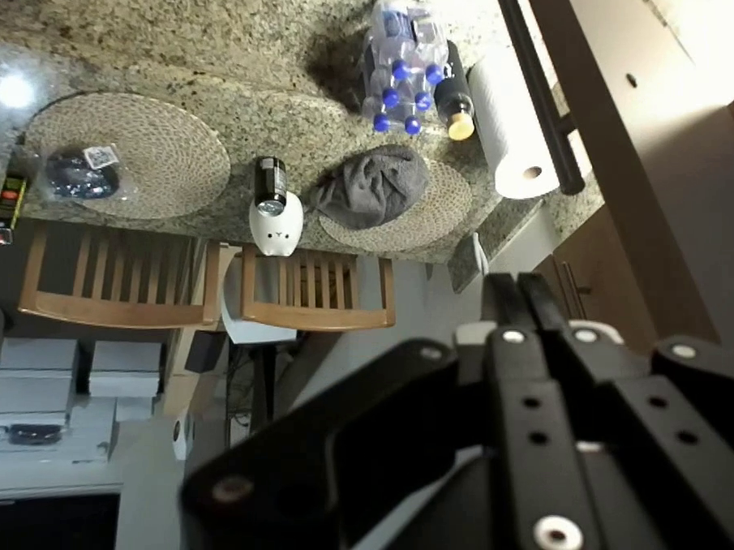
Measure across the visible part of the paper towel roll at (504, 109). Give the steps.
True size ≈ 31.7 cm
Endpoints: (488, 54), (531, 198)
Size in pixels = √((531 - 488)² + (198 - 54)²) = 150 px
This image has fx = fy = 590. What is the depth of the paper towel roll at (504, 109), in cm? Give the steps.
Distance from the camera = focal length · true size / size in pixels = 590 · 31.7 / 150 = 124.7 cm
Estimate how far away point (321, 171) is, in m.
1.322
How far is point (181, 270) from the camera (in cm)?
171.2
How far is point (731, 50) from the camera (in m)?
0.903
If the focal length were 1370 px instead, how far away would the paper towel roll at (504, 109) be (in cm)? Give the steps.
Distance from the camera = focal length · true size / size in pixels = 1370 · 31.7 / 150 = 289.5 cm
